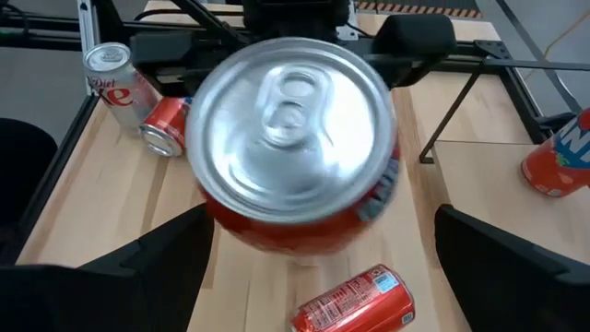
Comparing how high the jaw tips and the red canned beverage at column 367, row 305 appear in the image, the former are higher.
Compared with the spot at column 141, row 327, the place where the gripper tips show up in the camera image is higher.
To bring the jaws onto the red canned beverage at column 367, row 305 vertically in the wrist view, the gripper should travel 17 cm down.
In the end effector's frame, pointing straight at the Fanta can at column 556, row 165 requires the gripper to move down.
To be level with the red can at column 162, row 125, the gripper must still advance 29 cm.
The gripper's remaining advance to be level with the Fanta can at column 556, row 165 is 23 cm.
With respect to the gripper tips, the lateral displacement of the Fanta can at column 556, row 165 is 29 cm to the right.
